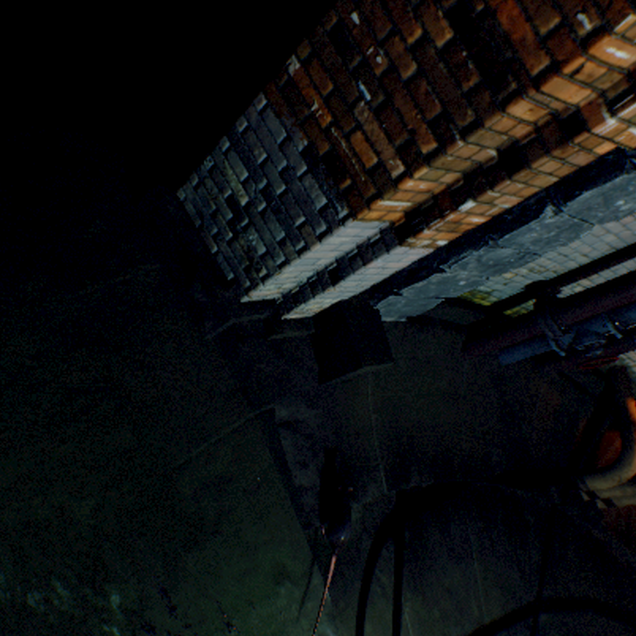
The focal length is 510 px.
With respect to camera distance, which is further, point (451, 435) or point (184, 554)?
point (451, 435)

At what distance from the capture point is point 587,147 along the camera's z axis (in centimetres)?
218

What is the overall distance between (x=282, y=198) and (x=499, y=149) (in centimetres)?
114

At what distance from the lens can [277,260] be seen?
2.99 meters

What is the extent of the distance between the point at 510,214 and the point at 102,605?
307 cm

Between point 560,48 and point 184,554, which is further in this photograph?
point 184,554

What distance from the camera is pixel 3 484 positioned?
2.63 meters

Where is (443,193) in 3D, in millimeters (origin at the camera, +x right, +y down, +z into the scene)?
(623, -620, 2517)

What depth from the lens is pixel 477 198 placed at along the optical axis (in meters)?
2.40

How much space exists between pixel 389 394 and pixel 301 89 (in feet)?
8.42

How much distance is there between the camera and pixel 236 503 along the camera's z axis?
3.27 m

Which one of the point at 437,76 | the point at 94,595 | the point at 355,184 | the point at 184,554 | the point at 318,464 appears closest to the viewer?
the point at 437,76

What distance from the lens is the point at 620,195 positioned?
2659 millimetres

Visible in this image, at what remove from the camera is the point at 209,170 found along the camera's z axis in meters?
3.03

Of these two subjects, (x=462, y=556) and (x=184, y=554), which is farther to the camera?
(x=462, y=556)

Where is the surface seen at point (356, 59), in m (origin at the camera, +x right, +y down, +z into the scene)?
(0.17, -1.16, 2.24)

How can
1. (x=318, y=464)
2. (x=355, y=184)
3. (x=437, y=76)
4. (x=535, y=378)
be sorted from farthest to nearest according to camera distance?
(x=535, y=378), (x=318, y=464), (x=355, y=184), (x=437, y=76)

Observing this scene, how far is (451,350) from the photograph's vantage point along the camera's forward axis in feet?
15.4

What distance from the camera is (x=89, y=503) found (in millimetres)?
2853

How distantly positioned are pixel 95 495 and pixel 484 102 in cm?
283

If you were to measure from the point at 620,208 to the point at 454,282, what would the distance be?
3.46 feet

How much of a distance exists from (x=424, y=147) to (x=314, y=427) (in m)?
2.12

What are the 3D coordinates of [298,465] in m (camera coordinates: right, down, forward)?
(-0.14, 1.00, 3.44)
